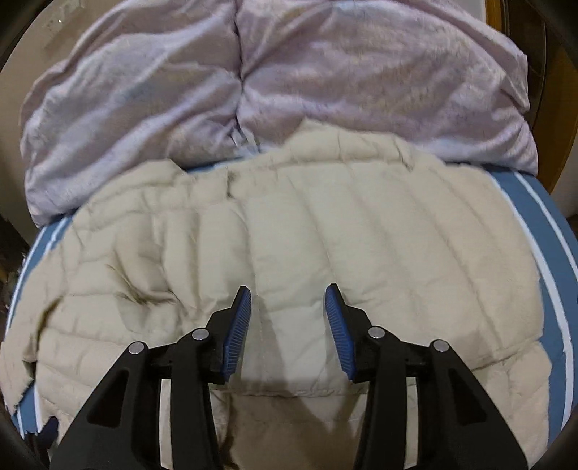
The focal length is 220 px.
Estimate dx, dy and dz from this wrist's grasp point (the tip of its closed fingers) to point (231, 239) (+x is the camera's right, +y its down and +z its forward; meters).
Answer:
(-0.047, -0.033, 0.047)

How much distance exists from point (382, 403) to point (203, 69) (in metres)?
0.36

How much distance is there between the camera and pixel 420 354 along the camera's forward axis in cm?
6.6

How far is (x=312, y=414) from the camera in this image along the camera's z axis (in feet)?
0.29

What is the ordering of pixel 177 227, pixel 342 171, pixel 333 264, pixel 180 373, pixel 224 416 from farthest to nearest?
pixel 342 171, pixel 177 227, pixel 333 264, pixel 224 416, pixel 180 373

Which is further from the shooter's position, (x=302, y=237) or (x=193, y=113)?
(x=193, y=113)

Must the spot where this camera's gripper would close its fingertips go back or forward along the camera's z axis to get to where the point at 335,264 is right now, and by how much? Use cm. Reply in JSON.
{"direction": "forward", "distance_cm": 2.2}

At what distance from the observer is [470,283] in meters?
0.13

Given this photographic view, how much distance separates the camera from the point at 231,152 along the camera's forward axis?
0.29 meters

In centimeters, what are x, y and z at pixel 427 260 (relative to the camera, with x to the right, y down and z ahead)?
(10.6, 2.0, 14.5)

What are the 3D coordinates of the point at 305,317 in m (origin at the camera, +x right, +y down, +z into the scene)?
(0.010, 0.050, 0.129)

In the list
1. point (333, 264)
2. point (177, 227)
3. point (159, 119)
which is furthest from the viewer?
point (159, 119)

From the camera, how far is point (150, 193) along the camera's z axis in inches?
8.38

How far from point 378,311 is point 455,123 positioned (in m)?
0.27

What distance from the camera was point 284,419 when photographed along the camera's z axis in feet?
0.29

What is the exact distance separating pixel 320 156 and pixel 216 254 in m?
0.14

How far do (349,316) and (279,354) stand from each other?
0.05m

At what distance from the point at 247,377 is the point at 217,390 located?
2.1cm

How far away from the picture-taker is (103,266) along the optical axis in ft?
0.55

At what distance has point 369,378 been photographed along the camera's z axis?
0.212ft

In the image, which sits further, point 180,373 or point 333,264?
point 333,264

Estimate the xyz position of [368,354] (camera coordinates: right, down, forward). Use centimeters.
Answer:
(3.0, 4.5, 7.1)

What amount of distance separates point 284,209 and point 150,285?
0.422 feet

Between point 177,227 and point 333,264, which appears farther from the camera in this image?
point 177,227

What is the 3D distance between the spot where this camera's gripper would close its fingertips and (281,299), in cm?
1.3

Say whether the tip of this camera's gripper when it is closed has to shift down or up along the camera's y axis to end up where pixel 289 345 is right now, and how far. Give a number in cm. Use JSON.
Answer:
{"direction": "down", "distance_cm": 2.7}

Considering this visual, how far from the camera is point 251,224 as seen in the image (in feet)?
0.60
